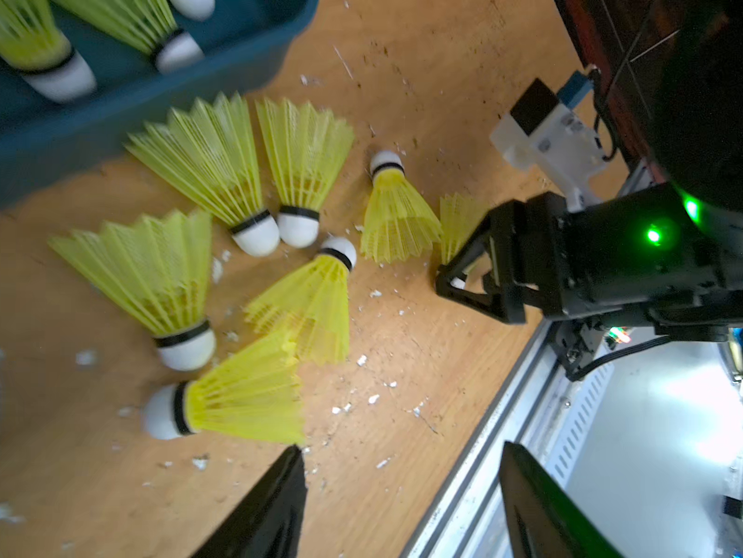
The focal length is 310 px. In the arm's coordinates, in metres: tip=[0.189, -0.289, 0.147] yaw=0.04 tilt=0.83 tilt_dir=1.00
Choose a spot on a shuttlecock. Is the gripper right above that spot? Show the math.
Shuttlecock: at (308, 140)
Where the gripper would land: (298, 402)
Gap right in the image ≈ -0.007 m (measured in the arm's xy plane; from this camera angle, the point appears right of the landing spot)
Gap up in the image ≈ 0.145 m
Image right, in the arm's axes = (cos(yaw), sin(yaw)) = (cos(0.04), sin(0.04)) = (0.999, 0.040)
Image up, in the arm's axes = (-sin(yaw), cos(yaw)) = (-0.040, 0.999)
Move = gap right · image right + gap up · image up = -0.007 · (0.999, 0.040) + 0.145 · (-0.040, 0.999) = (-0.013, 0.145) m
Goal = tip + move = (0.189, -0.289) + (-0.013, 0.145) = (0.176, -0.144) m
Distance to move = √((-0.013)² + 0.145²) = 0.146 m
Lined up (within 0.02 m)? 0.146 ≥ 0.02, so no
